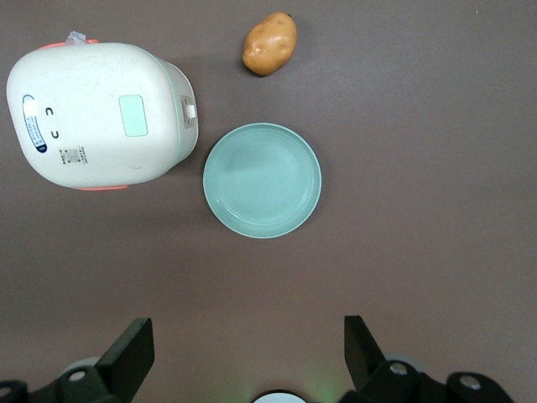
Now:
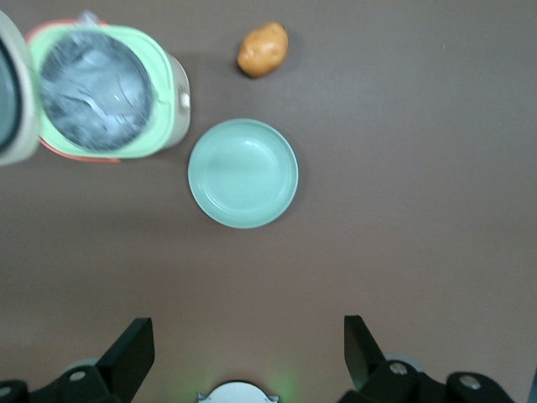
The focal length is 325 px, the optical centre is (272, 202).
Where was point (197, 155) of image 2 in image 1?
[211, 167]
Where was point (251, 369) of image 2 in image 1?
[289, 379]
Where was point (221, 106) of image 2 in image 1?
[231, 110]
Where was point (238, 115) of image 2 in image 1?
[250, 118]
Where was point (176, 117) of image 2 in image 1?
[183, 132]
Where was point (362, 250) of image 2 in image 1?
[396, 249]
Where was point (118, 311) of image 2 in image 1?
hidden
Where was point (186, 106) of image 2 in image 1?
[193, 117]
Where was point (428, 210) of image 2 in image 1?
[467, 199]
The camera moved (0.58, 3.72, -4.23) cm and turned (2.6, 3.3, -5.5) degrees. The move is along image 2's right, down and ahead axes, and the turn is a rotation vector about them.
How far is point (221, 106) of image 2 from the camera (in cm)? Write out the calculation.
In image 1: (231, 110)
Lens distortion: small
Without the rotation = (231, 110) rotated by (-2.6, -3.3, 5.5) degrees = (221, 121)
Parallax in y = 121 - 106 = 15 px
Pixels from centre = 121 - 202 = -81 px
Depth = (focal length * move down - pixels from centre * move ahead) / parallax = (325 * 3.72 - (-81) * (-4.23)) / 15 = (1209 - 342.63) / 15 = 866.37 / 15 = 57.8 cm
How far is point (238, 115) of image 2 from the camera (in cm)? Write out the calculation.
In image 1: (250, 118)
Lens distortion: small
Without the rotation = (250, 118) rotated by (-2.6, -3.3, 5.5) degrees = (239, 131)
Parallax in y = 131 - 115 = 16 px
Pixels from centre = 131 - 202 = -71 px
Depth = (focal length * move down - pixels from centre * move ahead) / parallax = (325 * 3.72 - (-71) * (-4.23)) / 16 = (1209 - 300.33) / 16 = 908.67 / 16 = 56.8 cm
